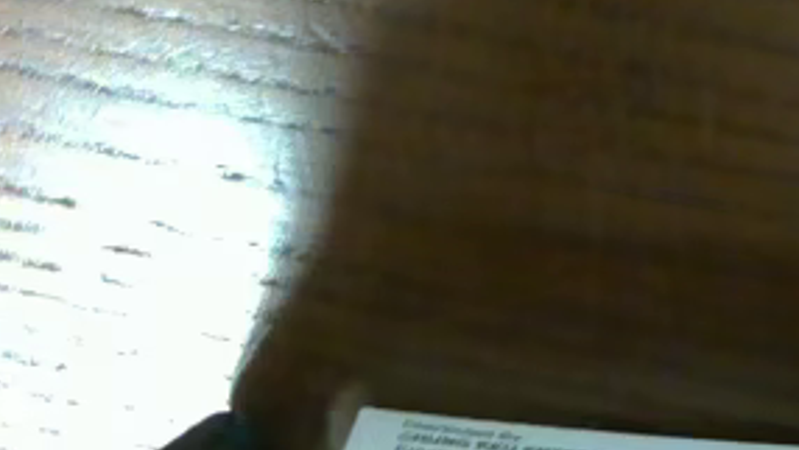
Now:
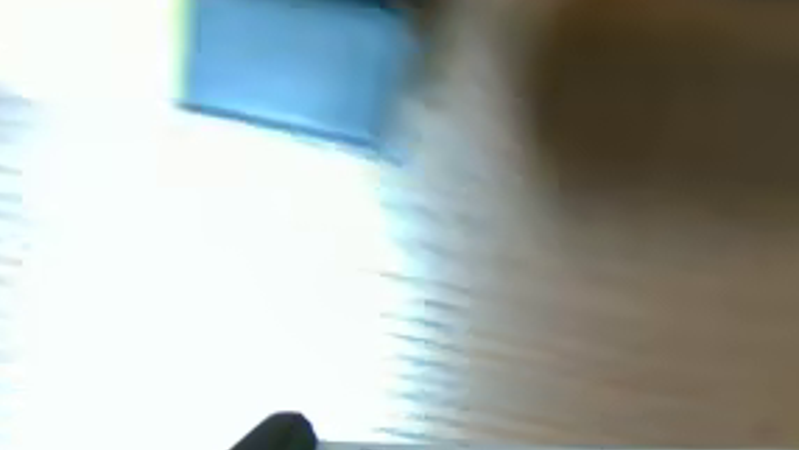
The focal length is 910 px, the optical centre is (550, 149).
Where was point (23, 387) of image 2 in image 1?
out of view
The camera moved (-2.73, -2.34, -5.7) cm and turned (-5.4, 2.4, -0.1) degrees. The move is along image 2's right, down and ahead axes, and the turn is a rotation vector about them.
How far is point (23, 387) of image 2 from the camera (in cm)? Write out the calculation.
Same point in image 1: out of view, so can't triangulate
Depth ≈ 14.9 cm
